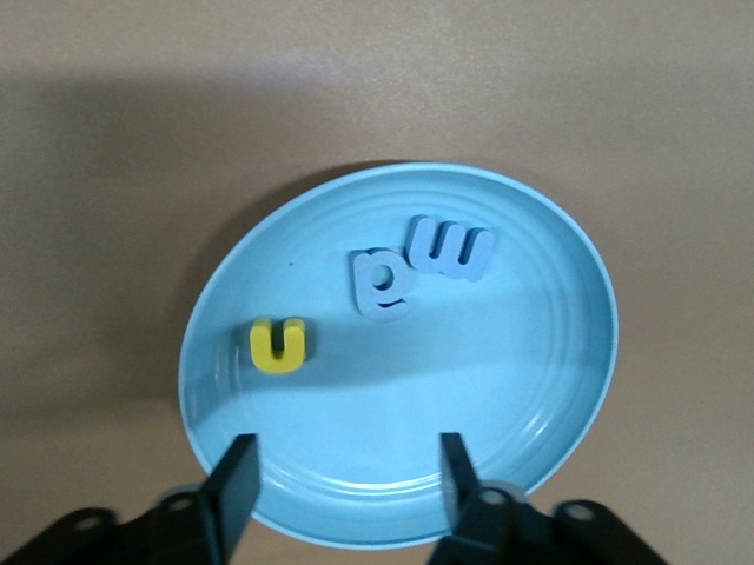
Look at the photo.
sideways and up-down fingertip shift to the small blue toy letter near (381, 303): right 1.2 cm, up 4.7 cm
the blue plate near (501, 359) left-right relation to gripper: right
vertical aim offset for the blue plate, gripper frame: up 1.5 cm
